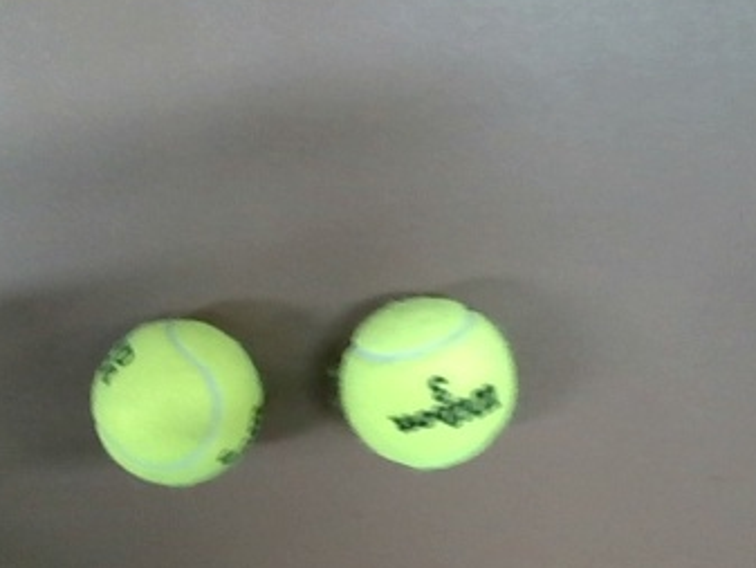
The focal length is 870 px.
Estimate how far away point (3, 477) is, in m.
0.408
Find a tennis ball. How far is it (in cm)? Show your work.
Position in the image: (176, 387)
Endpoints: (106, 355), (244, 447)
Size in the image = √((244 − 106)² + (447 − 355)²) = 166 px
True size ≈ 6.4 cm
Distance = focal length × true size / size in the image = 870 × 6.4 / 166 = 33.5 cm
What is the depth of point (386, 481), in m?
0.399
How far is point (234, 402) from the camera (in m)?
0.337
